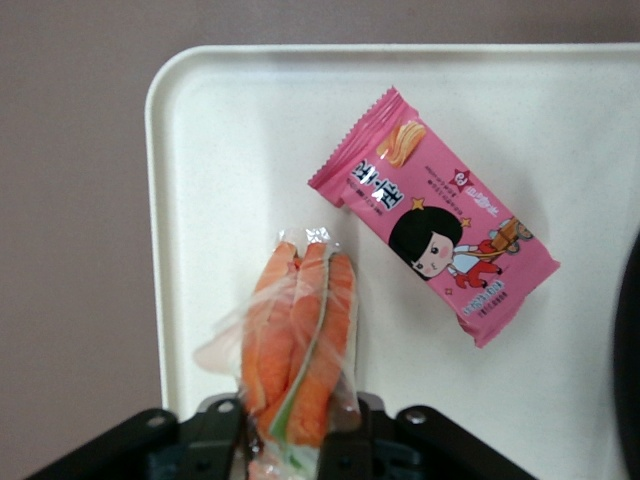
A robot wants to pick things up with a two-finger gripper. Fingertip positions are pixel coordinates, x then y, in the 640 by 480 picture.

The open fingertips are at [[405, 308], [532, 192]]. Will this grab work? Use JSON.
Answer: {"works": true}

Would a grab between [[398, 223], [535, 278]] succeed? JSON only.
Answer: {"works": false, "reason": "finger_hits_object"}

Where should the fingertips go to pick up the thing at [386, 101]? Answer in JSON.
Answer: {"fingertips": [[383, 267], [485, 167]]}

